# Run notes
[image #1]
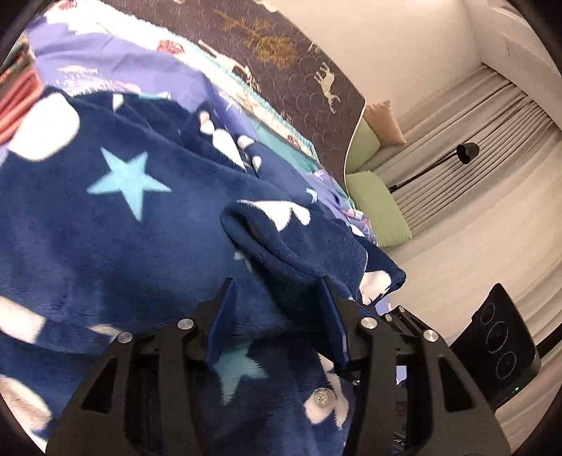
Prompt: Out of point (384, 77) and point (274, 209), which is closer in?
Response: Looking at point (384, 77) and point (274, 209), what sits nearer the lens is point (274, 209).

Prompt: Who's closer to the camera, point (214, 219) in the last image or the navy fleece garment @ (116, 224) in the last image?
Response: Between the navy fleece garment @ (116, 224) in the last image and point (214, 219) in the last image, the nearer to the camera turns out to be the navy fleece garment @ (116, 224) in the last image.

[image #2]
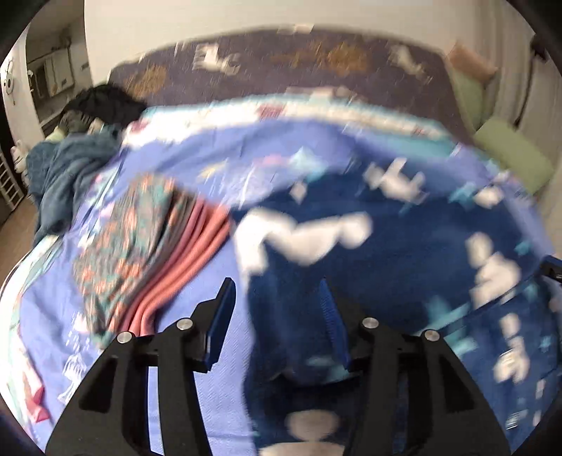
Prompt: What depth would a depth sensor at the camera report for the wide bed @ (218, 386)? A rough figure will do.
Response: The range from the camera to the wide bed @ (218, 386) is 13cm.

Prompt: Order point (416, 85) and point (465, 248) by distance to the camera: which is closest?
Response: In this photo, of point (416, 85) and point (465, 248), the one closer to the camera is point (465, 248).

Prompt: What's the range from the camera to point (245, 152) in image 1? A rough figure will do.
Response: The distance from the camera to point (245, 152) in image 1 is 28cm.

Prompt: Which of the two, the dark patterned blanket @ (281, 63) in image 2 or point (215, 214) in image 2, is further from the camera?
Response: Measured from the camera, the farther of the dark patterned blanket @ (281, 63) in image 2 and point (215, 214) in image 2 is the dark patterned blanket @ (281, 63) in image 2.

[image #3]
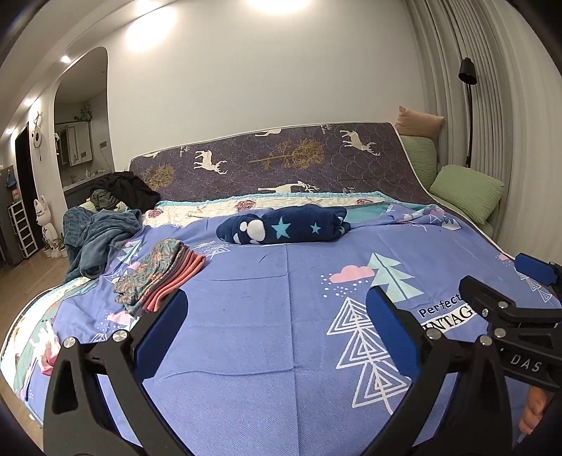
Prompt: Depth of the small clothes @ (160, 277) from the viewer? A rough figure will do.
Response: The camera is separated from the small clothes @ (160, 277) by 44cm.

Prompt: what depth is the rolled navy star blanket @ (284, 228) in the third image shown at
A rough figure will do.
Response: The estimated depth of the rolled navy star blanket @ (284, 228) in the third image shown from the camera is 57cm.

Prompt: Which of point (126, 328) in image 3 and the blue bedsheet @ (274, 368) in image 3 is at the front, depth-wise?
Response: Checking point (126, 328) in image 3 against the blue bedsheet @ (274, 368) in image 3, the one with less depth is the blue bedsheet @ (274, 368) in image 3.

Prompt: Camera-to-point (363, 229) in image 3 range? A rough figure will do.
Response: The photo places point (363, 229) in image 3 at a depth of 58cm.

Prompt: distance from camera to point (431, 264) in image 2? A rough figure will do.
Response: Point (431, 264) in image 2 appears at a camera distance of 14cm.

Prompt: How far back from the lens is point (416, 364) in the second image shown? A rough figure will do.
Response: The photo places point (416, 364) in the second image shown at a depth of 6cm.

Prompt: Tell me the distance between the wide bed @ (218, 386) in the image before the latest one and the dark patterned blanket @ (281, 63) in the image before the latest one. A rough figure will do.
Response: The direct distance between the wide bed @ (218, 386) in the image before the latest one and the dark patterned blanket @ (281, 63) in the image before the latest one works out to 104cm.

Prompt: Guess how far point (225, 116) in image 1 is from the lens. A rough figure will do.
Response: The photo places point (225, 116) in image 1 at a depth of 44cm.

